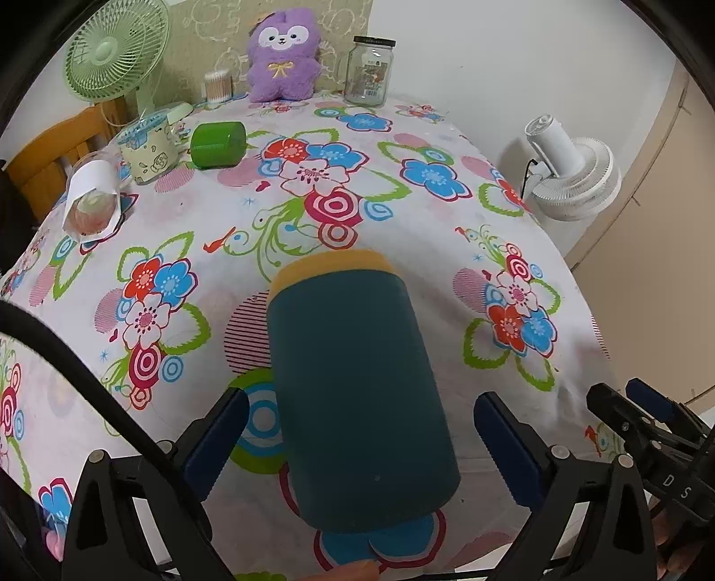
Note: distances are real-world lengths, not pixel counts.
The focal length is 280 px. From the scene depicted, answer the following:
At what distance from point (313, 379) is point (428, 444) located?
46 millimetres

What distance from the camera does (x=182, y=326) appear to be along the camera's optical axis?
146 millimetres

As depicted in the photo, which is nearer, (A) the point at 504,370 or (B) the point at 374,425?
(B) the point at 374,425

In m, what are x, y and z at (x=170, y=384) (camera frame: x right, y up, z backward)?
(-0.109, -0.042, -0.126)

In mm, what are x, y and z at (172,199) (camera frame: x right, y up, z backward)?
(-186, 111, -208)

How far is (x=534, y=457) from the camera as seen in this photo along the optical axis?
6.3cm

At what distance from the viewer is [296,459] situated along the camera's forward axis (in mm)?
87

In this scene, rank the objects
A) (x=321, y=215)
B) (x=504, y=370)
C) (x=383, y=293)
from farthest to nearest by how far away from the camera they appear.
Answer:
1. (x=321, y=215)
2. (x=504, y=370)
3. (x=383, y=293)

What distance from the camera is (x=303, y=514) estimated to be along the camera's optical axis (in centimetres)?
7.9

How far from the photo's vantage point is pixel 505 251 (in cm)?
21.9

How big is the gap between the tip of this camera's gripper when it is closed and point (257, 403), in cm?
5.5

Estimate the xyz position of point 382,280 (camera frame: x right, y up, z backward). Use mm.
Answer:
(9, 13, -112)

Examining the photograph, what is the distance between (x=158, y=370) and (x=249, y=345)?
0.06m

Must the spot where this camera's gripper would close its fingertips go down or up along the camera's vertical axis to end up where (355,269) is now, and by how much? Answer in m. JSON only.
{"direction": "up", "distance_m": 0.052}

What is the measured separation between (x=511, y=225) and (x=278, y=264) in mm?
230

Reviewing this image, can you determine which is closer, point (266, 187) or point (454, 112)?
point (266, 187)

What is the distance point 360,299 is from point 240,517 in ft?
0.40

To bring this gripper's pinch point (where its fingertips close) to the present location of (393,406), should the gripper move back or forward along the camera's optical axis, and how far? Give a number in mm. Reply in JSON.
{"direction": "back", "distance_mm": 45}

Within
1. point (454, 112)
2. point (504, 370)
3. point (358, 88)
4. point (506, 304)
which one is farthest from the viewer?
point (454, 112)

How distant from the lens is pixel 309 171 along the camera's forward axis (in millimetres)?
244

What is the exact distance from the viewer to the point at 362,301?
0.10 m

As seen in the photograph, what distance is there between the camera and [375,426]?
0.269 feet

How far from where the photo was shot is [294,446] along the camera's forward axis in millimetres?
89

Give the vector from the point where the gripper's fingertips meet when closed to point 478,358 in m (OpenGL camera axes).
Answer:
(0.074, 0.005, -0.029)

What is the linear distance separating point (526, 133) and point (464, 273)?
591 millimetres

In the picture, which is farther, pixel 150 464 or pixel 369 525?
pixel 369 525

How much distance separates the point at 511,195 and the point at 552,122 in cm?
39.2
